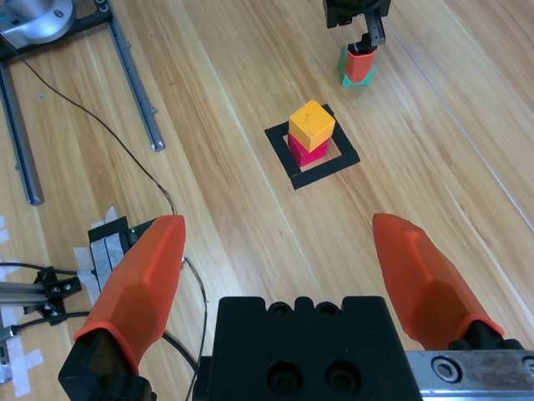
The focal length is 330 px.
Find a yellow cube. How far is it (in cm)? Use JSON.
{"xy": [312, 124], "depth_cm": 38.9}
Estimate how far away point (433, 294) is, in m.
0.101
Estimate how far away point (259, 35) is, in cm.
52.5
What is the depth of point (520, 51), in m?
0.494
